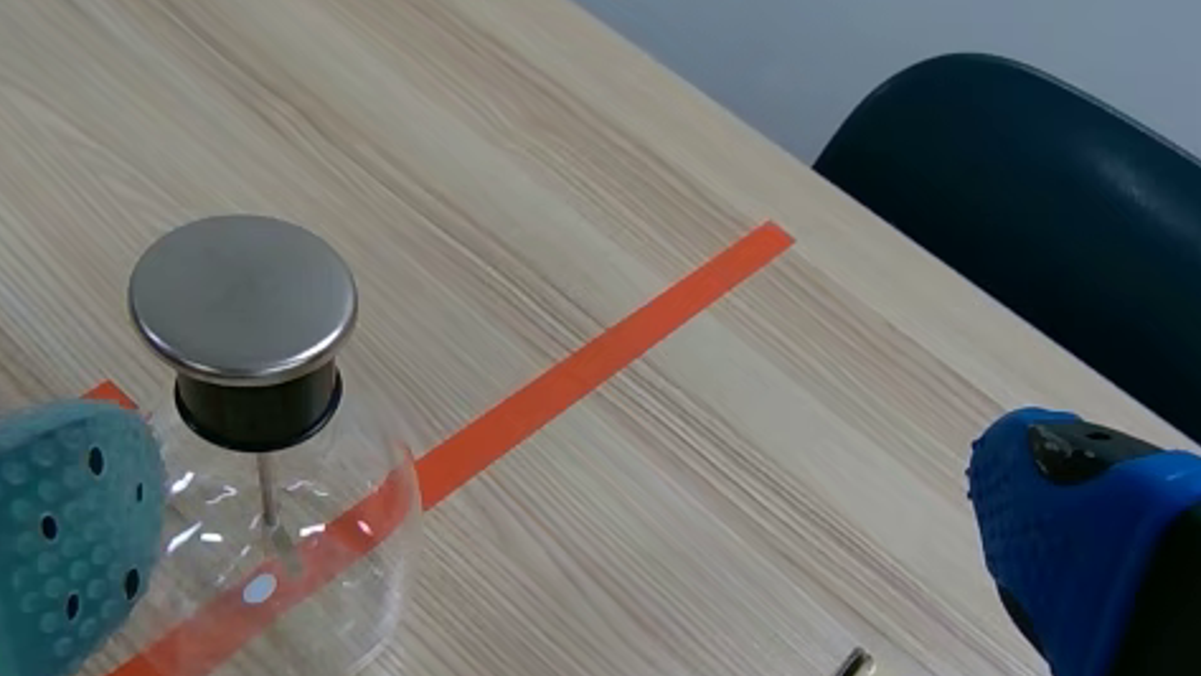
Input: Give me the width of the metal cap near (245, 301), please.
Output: Roughly 4.8 cm
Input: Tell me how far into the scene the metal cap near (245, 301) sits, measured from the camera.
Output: Roughly 22.4 cm
